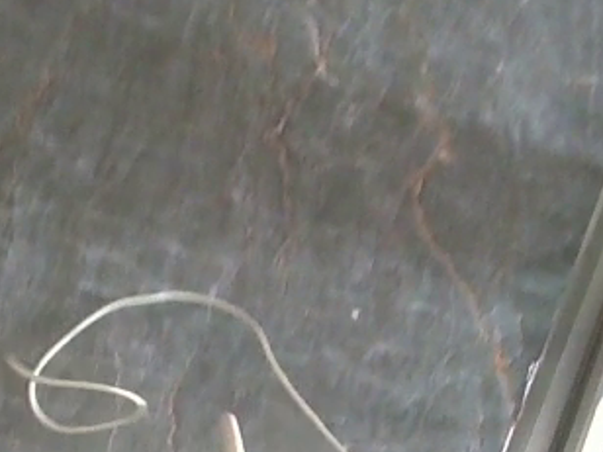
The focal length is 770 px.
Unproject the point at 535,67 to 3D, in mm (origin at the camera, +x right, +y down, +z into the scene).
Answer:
(117, -79, 407)

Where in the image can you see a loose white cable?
[185,300]

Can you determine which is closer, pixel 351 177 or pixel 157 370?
pixel 157 370

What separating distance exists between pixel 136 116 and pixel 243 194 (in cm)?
5.1

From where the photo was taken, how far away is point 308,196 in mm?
310

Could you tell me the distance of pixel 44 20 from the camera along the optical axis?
0.302 m

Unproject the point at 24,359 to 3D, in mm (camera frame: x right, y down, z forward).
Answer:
(-88, 42, 234)

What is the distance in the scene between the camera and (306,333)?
0.280 meters

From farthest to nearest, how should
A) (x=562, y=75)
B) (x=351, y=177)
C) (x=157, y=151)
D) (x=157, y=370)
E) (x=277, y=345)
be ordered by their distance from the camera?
(x=562, y=75) → (x=351, y=177) → (x=157, y=151) → (x=277, y=345) → (x=157, y=370)

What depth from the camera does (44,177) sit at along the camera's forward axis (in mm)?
268

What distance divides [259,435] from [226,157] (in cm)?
11.0

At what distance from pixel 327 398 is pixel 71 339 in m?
0.092

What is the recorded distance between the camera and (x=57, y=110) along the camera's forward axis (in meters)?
0.284

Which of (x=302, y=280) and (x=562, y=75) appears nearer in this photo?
(x=302, y=280)

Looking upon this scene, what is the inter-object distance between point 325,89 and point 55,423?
0.611 ft

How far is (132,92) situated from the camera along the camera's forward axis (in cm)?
30.1

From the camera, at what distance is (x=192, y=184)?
0.956 feet

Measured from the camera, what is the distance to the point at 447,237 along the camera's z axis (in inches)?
12.94
